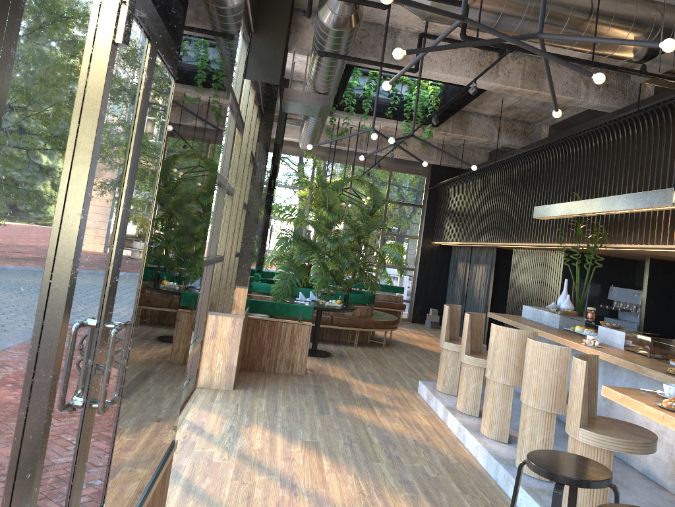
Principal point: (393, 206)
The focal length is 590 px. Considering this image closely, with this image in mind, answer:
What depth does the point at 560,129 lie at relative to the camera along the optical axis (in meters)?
10.7

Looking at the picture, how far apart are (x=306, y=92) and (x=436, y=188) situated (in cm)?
793

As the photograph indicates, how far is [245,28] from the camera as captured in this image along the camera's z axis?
604cm

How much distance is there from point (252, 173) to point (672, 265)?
5.71m

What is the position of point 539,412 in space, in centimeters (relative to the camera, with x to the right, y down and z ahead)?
(108, 151, 430)

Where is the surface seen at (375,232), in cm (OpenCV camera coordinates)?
(-45, 66, 1481)

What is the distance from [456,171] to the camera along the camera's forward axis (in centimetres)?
1504

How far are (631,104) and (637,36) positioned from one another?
3112 millimetres

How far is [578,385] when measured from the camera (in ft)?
12.0

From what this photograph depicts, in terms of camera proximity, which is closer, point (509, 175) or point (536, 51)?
point (536, 51)

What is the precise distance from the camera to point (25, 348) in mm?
1301

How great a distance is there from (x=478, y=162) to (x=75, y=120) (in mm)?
13473

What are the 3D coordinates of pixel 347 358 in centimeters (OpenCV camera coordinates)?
(-68, 226, 875)

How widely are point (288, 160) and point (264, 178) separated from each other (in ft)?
27.4

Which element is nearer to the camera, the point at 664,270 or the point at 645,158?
the point at 645,158

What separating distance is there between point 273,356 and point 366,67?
12.9 feet

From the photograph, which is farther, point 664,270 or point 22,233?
point 664,270

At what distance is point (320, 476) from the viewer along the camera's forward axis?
13.5 ft

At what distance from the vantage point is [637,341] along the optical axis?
16.3 ft

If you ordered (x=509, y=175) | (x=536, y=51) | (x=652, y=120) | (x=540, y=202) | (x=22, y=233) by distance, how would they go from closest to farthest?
(x=22, y=233), (x=536, y=51), (x=652, y=120), (x=540, y=202), (x=509, y=175)

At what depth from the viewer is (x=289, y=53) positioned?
353 inches

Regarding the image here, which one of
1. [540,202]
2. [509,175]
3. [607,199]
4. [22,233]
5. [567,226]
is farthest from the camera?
[509,175]

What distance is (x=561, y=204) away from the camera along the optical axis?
22.2 feet
